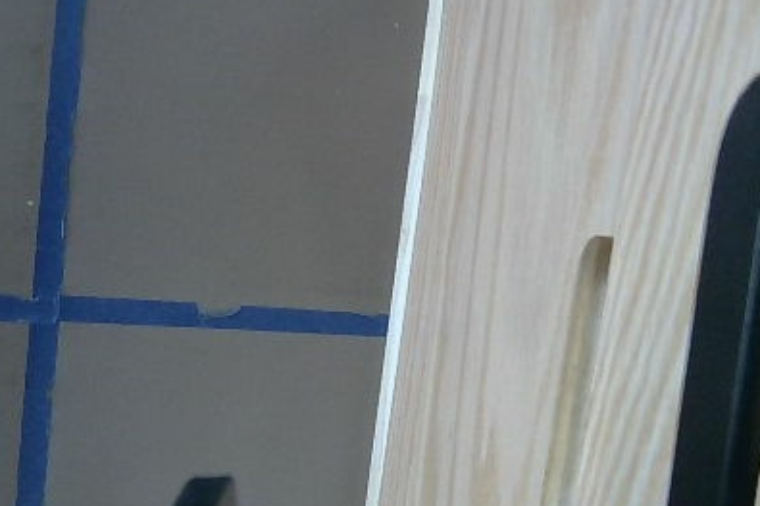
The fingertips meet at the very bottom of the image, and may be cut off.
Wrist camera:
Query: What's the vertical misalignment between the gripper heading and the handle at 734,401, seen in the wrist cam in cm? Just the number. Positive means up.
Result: 2.5
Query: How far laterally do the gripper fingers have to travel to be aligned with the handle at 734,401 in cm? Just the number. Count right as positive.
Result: 3.3
